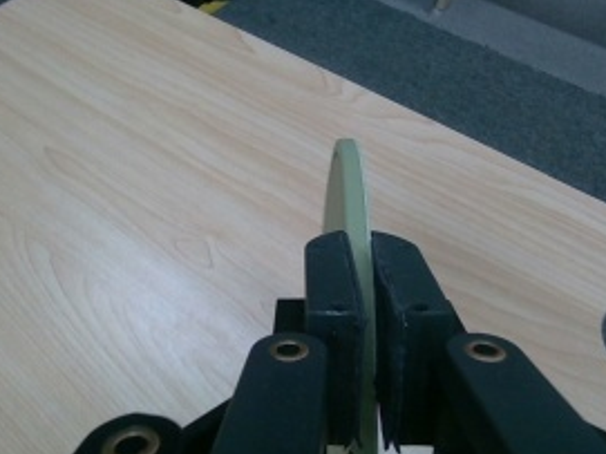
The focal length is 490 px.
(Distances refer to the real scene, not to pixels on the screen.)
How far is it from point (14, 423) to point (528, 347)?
27.5 centimetres

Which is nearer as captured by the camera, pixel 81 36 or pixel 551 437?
pixel 551 437

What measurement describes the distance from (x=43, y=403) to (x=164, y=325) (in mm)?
70

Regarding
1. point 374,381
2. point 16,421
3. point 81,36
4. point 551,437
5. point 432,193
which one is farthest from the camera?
point 81,36

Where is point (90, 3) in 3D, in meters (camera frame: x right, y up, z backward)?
(-0.186, 0.196, -0.433)

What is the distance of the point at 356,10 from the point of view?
1.414 m

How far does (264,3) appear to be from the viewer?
1.425m

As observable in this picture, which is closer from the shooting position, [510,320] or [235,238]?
[510,320]

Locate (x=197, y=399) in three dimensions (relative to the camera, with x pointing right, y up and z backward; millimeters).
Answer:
(-54, -90, -251)

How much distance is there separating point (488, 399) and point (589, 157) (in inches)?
49.74

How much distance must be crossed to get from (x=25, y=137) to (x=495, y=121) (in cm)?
108.6

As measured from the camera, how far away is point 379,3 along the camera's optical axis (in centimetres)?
143.3

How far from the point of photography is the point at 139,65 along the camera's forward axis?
1.280ft

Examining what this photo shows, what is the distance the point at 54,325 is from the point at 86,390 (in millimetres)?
44

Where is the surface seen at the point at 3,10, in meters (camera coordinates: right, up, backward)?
(-0.257, 0.186, -0.426)

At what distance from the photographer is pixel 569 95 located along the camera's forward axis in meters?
1.238

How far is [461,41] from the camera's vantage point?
1.345 metres

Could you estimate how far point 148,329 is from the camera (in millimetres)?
272

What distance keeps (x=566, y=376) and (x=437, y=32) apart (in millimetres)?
1295

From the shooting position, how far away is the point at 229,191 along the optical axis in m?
0.324

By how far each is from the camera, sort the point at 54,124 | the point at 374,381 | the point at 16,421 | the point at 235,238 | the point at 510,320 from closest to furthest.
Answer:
the point at 374,381
the point at 16,421
the point at 510,320
the point at 235,238
the point at 54,124

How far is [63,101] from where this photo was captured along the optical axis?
1.207 ft

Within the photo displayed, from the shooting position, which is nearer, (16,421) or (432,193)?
(16,421)
